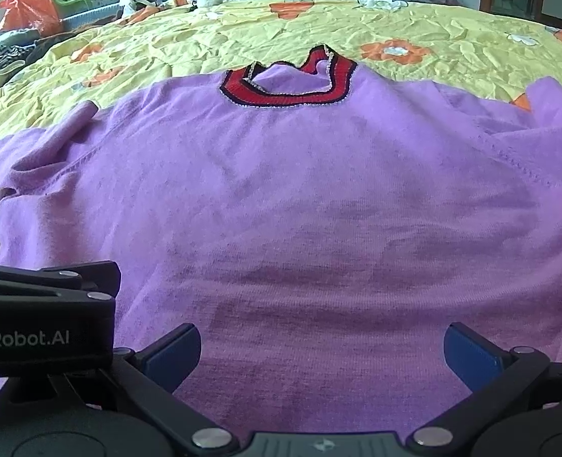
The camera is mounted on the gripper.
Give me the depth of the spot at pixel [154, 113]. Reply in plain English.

It's 36.4cm away.

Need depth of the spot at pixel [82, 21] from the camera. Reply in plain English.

Approximately 123.0cm.

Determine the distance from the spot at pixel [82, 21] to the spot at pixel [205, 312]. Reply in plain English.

Best guess: 159.3cm.

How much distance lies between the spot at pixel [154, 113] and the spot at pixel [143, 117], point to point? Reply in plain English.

1.3cm

